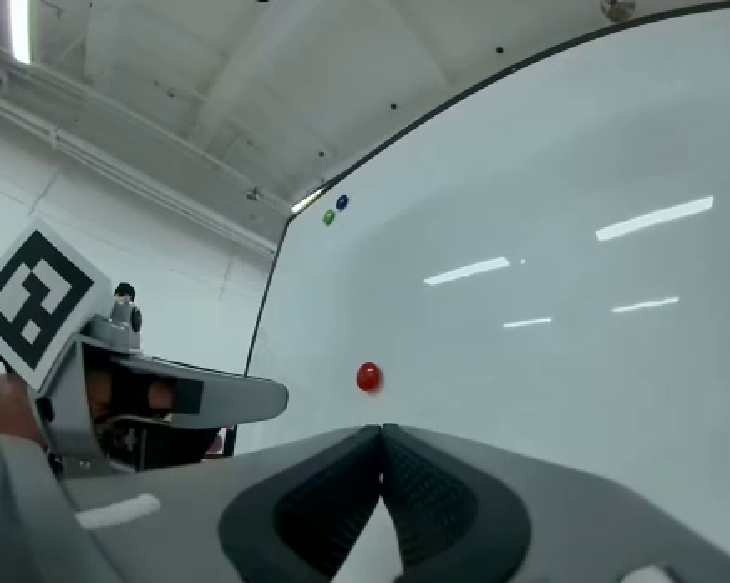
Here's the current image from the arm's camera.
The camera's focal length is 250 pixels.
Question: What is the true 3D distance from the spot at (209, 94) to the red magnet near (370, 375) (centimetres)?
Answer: 329.0

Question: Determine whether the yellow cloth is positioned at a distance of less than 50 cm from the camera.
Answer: yellow cloth not visible

